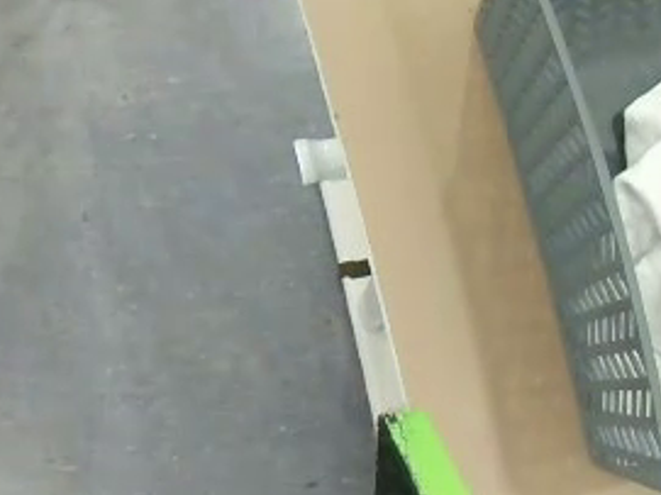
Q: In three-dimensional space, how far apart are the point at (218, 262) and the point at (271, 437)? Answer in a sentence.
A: Measured in 3D, the distance from the point at (218, 262) to the point at (271, 437) is 0.28 m.
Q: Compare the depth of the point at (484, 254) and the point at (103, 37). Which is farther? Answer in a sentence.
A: Of the point at (484, 254) and the point at (103, 37), the one farther from the camera is the point at (103, 37).
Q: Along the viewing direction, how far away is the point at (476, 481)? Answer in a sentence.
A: The distance from the camera to the point at (476, 481) is 0.46 m.
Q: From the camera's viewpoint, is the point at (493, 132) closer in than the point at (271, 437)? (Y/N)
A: Y.
